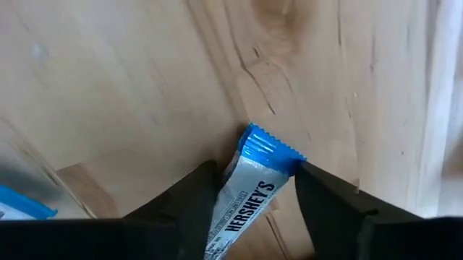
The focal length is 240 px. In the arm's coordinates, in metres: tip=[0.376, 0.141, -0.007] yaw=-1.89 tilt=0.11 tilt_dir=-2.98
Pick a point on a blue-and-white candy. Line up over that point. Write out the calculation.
Blue-and-white candy: pixel (249, 189)
Going straight down, the gripper lands at: (258, 169)
Gap right in the image ≈ -0.005 m
Gap up in the image ≈ -0.003 m
Image right, in the arm's axes = (cos(yaw), sin(yaw)) = (cos(-1.89), sin(-1.89)) = (-0.314, -0.949)
Image up, in the arm's axes = (-sin(yaw), cos(yaw)) = (0.949, -0.314)
Move = gap right × image right + gap up × image up = -0.005 × (-0.314, -0.949) + (-0.003) × (0.949, -0.314) = (-0.001, 0.006) m
Goal = tip + move = (0.376, 0.141) + (-0.001, 0.006) = (0.375, 0.147) m
Distance to move = √((-0.001)² + 0.006²) = 0.006 m
Lined up already (within 0.02 m)? 0.006 < 0.02, so yes
